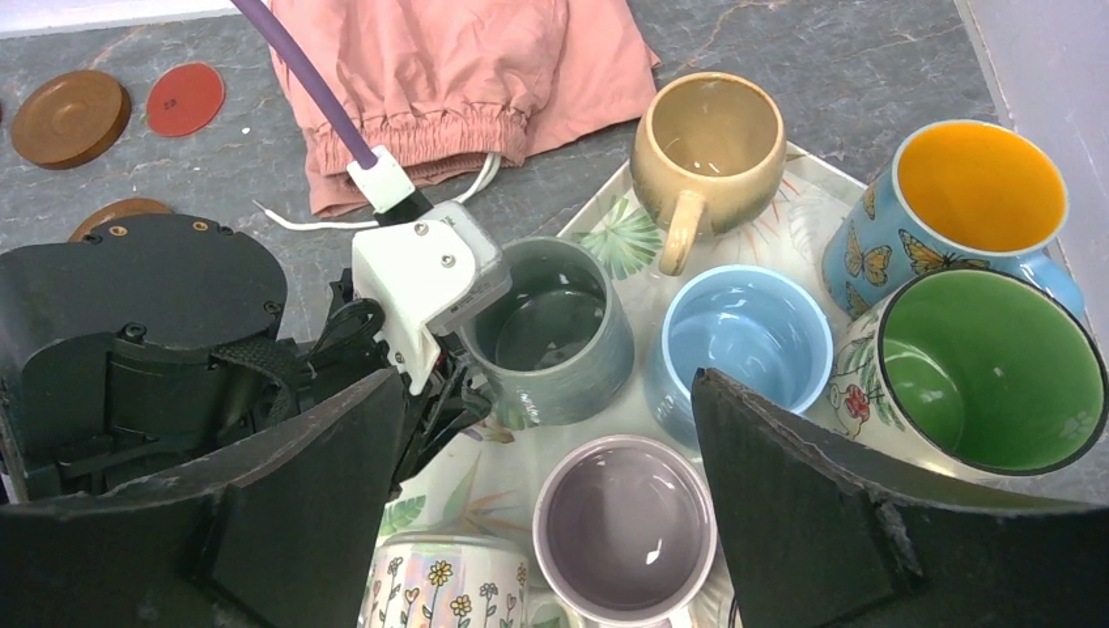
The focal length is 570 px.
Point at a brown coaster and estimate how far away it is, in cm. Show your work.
Position in the image: (71, 118)
Edges: (30, 160), (112, 79)
Apparent span = sqrt((112 - 30)**2 + (160 - 79)**2) = 115 px
Physical span ~ 10.5 cm
Distance from the camera = focal length * physical span / apparent span = 570 * 10.5 / 115 = 52.0 cm
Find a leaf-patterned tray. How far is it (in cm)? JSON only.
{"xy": [471, 496], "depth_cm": 37.5}
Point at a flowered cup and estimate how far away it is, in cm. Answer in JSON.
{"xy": [449, 581], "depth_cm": 27.7}
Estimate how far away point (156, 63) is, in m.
0.560
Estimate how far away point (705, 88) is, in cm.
37.5
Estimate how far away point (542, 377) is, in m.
0.307
